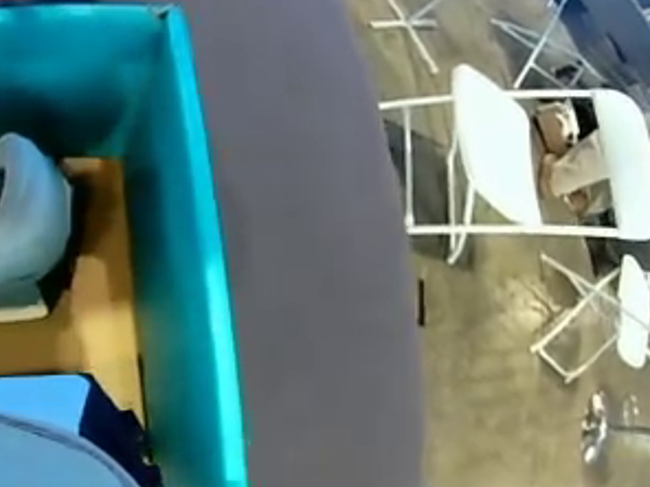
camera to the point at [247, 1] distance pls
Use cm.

38.7 centimetres.

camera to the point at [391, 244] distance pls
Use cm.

40.4 centimetres.

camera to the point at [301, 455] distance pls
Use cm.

31.8 centimetres.

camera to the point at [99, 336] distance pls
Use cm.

25.3 centimetres.

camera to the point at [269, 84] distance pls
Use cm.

37.3 centimetres.

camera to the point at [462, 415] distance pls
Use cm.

151.7 centimetres.

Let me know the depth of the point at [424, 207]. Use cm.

156.8 centimetres.

